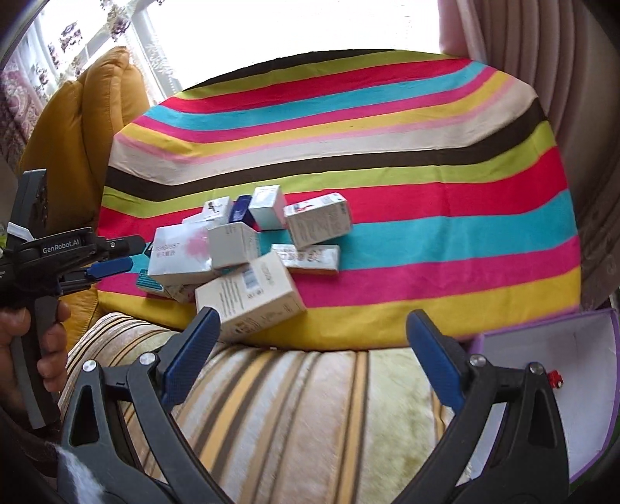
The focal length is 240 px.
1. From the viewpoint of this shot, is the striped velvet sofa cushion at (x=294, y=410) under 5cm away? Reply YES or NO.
NO
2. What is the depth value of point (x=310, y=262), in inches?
10.0in
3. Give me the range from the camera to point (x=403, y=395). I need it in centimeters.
13.8cm
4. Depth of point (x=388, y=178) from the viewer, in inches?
13.0in
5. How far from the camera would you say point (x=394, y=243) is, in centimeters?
26.5cm
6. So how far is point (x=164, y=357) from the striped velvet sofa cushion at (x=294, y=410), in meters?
0.102m
